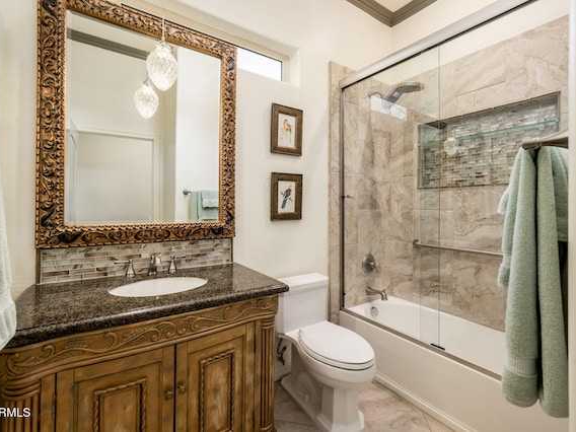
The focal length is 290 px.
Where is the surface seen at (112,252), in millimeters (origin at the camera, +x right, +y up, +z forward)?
(-904, -185, 1451)

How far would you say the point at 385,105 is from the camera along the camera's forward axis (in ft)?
7.66

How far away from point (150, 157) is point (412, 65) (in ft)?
6.01

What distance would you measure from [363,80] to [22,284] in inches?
95.6

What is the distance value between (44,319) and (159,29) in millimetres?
1484

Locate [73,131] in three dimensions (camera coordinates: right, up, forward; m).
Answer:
(-1.03, 0.41, 1.35)

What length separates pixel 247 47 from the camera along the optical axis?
199 centimetres

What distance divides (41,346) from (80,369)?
15cm

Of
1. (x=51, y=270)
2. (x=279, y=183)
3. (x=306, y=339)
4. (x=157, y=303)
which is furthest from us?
(x=279, y=183)

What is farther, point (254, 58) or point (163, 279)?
point (254, 58)

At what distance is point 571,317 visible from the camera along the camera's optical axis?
1.44 ft

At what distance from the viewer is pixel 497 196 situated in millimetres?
2020

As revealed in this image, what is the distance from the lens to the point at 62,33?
4.28 feet

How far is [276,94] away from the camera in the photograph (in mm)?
2003

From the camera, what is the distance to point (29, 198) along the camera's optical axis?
1279 millimetres

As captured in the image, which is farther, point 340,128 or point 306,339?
point 340,128

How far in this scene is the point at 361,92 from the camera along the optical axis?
229 cm

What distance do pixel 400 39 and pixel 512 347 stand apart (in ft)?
9.27

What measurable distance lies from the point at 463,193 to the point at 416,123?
647 millimetres

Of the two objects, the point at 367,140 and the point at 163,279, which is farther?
the point at 367,140

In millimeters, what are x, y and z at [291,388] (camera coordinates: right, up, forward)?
(23, -1168, 1932)

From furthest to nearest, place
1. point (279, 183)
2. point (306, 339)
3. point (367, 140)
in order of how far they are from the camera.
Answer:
point (367, 140), point (279, 183), point (306, 339)

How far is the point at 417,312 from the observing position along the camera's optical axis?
2.18 meters
